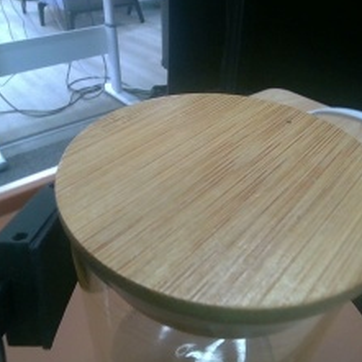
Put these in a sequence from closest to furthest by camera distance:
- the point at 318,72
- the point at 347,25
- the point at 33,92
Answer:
the point at 347,25, the point at 318,72, the point at 33,92

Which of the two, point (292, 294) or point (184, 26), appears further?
point (184, 26)

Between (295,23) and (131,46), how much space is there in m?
1.905

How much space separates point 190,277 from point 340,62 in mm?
1136

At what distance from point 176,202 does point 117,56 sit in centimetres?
196.5

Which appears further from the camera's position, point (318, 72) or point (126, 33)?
point (126, 33)

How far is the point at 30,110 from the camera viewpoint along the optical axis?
1870 mm

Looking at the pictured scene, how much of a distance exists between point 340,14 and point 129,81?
1.451 m

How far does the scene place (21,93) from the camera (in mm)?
2015

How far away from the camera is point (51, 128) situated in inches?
69.25

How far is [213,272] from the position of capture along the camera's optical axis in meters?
0.047

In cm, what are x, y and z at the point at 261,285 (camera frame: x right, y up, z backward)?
(1.0, -1.4, -4.6)

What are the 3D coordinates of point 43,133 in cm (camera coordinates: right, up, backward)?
(-68.0, 23.5, -173.7)

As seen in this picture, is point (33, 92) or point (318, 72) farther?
point (33, 92)

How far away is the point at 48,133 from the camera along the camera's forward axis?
174.1 centimetres

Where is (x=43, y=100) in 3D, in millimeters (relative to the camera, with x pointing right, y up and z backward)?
(-770, 449, -1963)

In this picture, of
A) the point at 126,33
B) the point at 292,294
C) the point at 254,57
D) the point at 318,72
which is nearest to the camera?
the point at 292,294

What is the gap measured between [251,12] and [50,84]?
136.1 centimetres

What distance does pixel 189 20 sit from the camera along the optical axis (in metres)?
1.473

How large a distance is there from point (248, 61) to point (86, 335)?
4.445ft

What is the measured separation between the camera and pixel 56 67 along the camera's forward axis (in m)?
2.333

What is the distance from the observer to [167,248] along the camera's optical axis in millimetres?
50

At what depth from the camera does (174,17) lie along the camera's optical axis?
4.759 feet
